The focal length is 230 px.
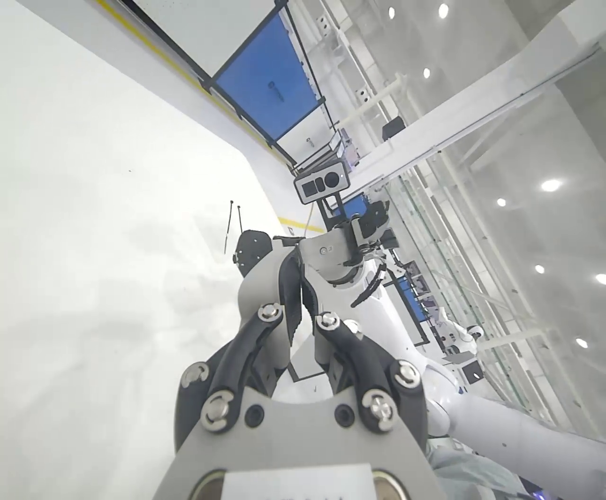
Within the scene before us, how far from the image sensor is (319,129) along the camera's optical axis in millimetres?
3176

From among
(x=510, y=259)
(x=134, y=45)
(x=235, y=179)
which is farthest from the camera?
(x=510, y=259)

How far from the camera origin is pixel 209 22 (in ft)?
5.249

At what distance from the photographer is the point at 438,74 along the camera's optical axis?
3306mm

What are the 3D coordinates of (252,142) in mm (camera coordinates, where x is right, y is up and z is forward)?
(-568, 1465, 2549)

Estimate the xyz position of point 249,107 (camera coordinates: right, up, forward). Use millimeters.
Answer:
(-571, 1771, 2388)

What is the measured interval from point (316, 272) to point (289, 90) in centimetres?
301.9

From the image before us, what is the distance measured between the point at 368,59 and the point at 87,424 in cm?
567.8

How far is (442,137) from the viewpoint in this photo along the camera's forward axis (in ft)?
9.952

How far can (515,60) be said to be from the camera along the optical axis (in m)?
2.222

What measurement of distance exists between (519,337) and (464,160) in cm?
341.5

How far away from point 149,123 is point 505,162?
460.5cm

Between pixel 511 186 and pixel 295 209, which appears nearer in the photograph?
pixel 295 209

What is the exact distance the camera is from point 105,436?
0.158 m

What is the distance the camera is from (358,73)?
12.759ft

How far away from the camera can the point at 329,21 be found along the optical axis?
362.3 centimetres

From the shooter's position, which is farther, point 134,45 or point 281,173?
point 281,173

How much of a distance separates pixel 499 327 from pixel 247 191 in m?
5.639

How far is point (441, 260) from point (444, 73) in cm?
323.8

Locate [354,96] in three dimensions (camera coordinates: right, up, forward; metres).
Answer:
(1.033, 3.167, 3.988)

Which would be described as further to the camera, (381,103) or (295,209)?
(381,103)

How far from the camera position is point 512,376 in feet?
12.889

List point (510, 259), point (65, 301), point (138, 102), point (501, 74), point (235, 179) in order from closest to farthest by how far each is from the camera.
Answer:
point (65, 301) → point (138, 102) → point (235, 179) → point (501, 74) → point (510, 259)
